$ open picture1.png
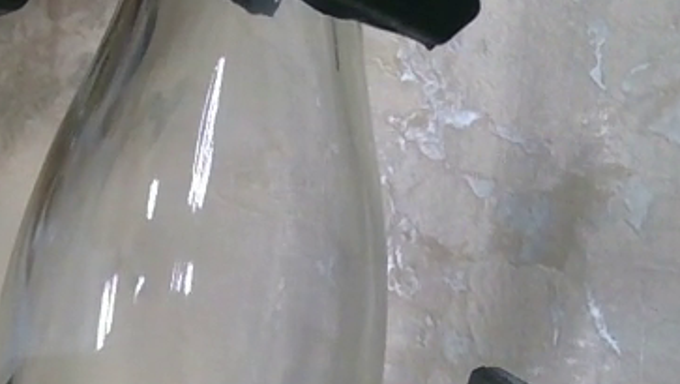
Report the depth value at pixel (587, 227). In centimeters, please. 25.8 centimetres
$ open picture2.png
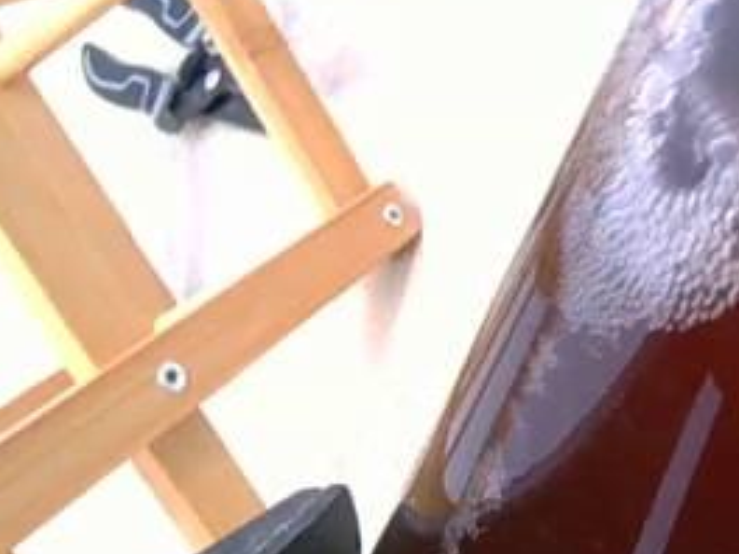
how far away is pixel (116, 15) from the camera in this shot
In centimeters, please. 60.7 centimetres
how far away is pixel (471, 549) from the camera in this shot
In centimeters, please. 10.6 centimetres
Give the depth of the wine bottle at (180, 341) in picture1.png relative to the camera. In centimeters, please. 13.6 centimetres
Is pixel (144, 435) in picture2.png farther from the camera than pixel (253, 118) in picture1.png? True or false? true
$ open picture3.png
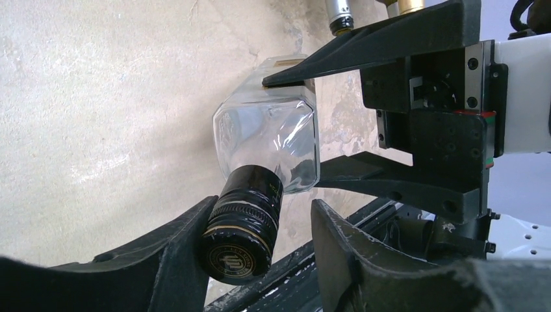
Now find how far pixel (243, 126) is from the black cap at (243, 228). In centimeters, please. 7.3 centimetres
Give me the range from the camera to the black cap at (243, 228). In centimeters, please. 10.7 centimetres
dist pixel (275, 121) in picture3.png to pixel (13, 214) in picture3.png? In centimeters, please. 20.9 centimetres
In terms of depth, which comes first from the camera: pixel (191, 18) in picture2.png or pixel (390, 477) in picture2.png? pixel (390, 477) in picture2.png
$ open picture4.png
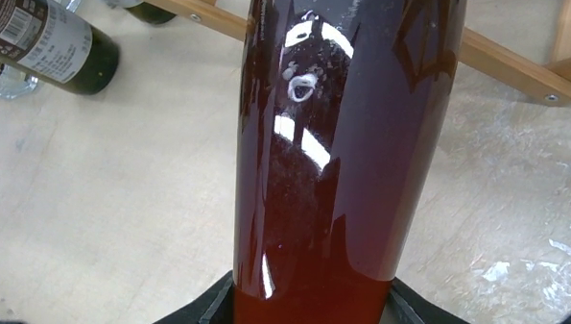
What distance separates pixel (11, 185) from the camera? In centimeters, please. 49.6 centimetres
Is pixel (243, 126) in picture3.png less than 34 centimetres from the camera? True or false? true
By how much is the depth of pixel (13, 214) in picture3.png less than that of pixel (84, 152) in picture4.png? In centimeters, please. 24.4 centimetres
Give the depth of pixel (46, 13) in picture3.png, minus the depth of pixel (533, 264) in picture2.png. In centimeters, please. 12.9 centimetres
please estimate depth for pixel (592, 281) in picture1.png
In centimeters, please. 25.2 centimetres
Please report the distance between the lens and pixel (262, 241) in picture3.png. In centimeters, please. 10.7 centimetres
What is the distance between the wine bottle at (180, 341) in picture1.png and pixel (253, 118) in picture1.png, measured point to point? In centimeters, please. 4.1 centimetres
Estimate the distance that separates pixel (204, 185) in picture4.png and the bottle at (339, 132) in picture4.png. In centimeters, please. 27.2 centimetres
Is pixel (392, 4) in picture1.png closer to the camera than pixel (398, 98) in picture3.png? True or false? true
